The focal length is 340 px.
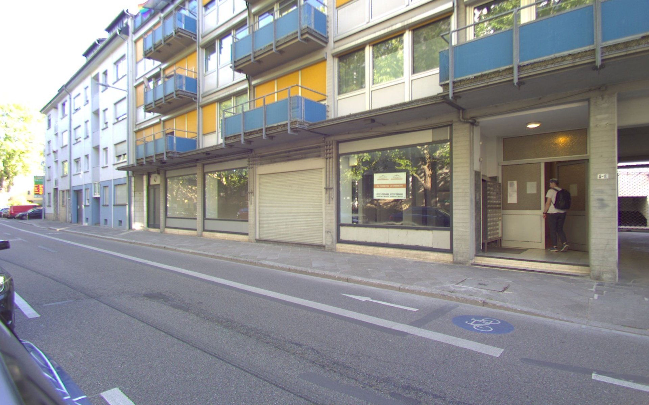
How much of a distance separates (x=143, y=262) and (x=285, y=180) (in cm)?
512

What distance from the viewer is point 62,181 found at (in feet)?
111

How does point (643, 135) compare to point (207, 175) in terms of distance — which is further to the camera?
point (207, 175)

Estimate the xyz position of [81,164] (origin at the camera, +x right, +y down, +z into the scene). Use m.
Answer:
(-20.49, -3.11, 29.07)

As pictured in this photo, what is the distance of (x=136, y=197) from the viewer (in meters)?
21.1

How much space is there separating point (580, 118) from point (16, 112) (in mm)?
102834

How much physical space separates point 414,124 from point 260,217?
691 cm

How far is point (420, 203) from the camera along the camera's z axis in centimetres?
1492

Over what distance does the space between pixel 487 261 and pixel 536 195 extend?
107 inches

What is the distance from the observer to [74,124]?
3092 centimetres

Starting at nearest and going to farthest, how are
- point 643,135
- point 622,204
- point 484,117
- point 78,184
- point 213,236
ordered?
point 622,204 < point 484,117 < point 643,135 < point 213,236 < point 78,184

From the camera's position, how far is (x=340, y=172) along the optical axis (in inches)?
410

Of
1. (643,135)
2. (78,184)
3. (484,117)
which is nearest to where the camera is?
(484,117)

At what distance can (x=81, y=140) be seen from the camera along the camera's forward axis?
1149 inches

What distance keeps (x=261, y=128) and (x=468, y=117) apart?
5.98 m

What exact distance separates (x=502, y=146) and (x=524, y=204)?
1684 mm

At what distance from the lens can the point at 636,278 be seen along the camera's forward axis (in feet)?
19.9

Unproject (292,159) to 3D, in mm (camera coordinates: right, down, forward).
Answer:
(-938, -1408, 11777)

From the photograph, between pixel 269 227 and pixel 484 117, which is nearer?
pixel 484 117

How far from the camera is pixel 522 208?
9.25m

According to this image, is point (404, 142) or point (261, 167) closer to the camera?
point (404, 142)

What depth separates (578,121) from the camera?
26.7ft

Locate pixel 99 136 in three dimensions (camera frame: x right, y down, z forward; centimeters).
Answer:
(-1673, -484, 2567)
